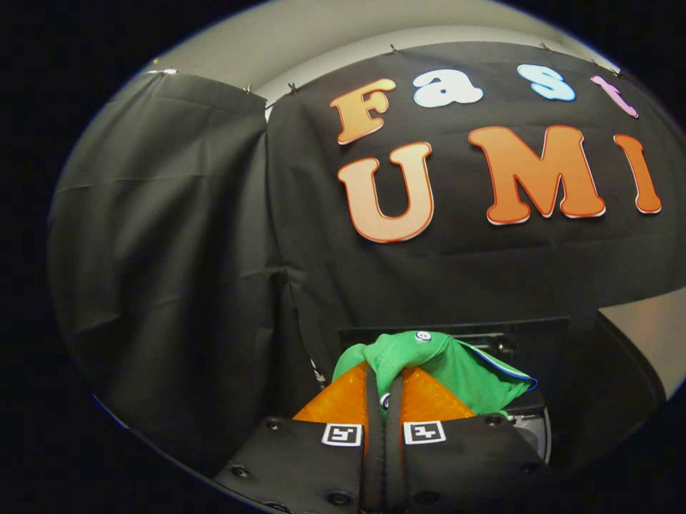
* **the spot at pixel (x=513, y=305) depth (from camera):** 52.4 cm
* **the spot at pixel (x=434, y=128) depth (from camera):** 58.0 cm
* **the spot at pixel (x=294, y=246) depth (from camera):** 95.1 cm
